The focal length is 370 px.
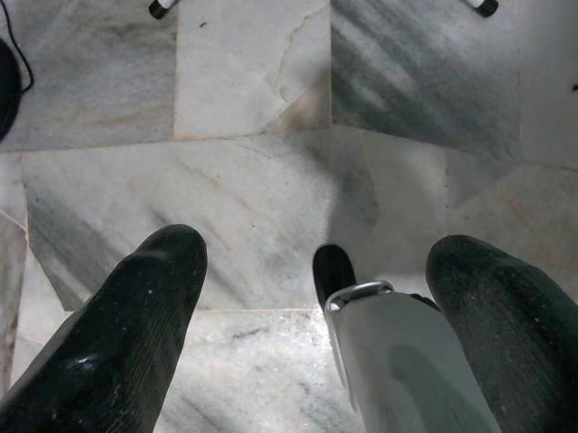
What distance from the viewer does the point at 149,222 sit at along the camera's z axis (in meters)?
0.663

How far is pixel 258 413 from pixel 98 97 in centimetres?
64.6

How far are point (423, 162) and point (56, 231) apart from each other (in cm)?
68.1

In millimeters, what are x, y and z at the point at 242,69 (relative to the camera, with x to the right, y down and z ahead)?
(-90, -259, 660)

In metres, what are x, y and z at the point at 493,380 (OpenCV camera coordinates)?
(0.041, 0.034, 0.073)

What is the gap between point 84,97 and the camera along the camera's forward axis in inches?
27.22

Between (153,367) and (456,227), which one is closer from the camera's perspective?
(153,367)

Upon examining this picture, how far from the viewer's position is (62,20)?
27.89 inches

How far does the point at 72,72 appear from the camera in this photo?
69.8cm

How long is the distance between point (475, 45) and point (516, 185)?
25.3 cm

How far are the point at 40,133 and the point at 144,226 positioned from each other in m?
0.283

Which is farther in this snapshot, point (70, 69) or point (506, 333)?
point (70, 69)

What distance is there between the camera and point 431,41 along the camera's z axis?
0.639 meters

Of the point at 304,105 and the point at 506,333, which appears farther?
the point at 304,105

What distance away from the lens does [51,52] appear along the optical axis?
0.707 m

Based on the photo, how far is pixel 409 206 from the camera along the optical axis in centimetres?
62.5

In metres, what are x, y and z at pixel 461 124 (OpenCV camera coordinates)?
(0.290, -0.152, 0.627)

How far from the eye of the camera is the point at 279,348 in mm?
627

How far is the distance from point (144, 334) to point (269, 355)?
0.609 meters

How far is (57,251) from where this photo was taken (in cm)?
68.3

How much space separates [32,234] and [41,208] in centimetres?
5.0
